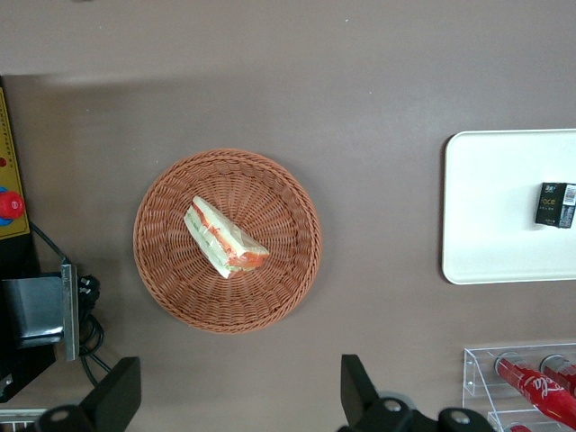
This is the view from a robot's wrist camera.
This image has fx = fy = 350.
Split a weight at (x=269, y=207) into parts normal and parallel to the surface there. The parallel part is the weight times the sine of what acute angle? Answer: 4 degrees.
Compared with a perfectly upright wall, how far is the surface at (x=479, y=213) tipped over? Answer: 90 degrees.
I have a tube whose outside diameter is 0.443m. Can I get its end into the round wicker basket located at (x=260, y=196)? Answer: No.
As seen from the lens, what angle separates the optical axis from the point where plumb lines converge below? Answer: 7 degrees.
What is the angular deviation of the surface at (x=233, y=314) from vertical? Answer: 39 degrees.
